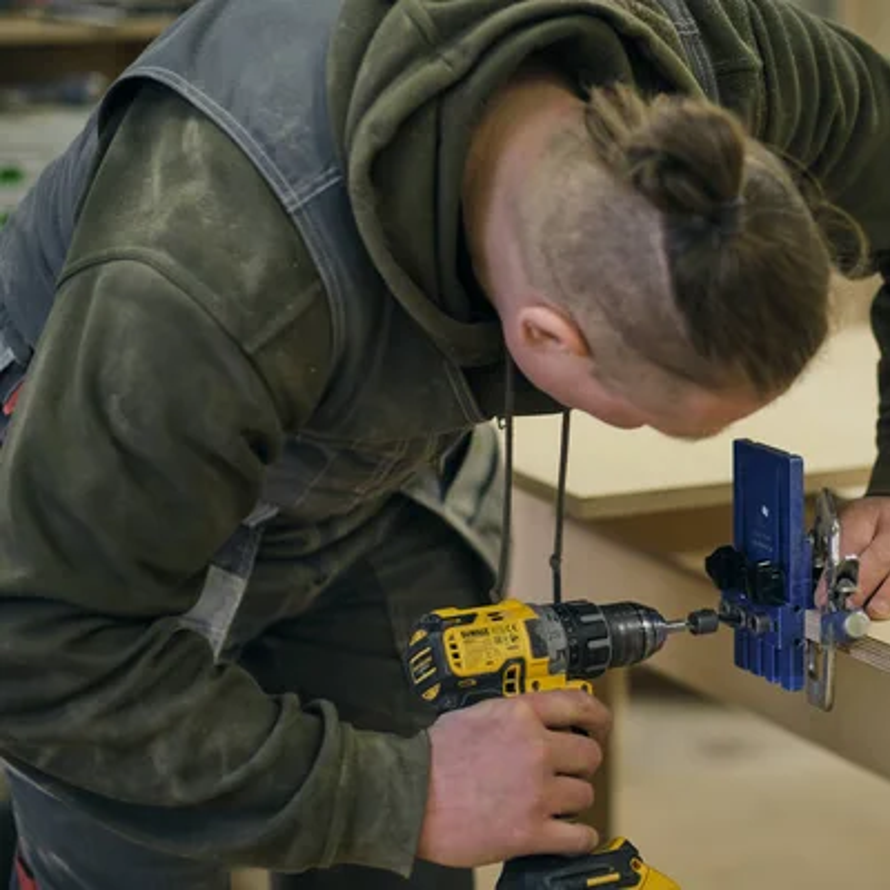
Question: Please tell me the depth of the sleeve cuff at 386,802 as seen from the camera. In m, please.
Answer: 1.9m

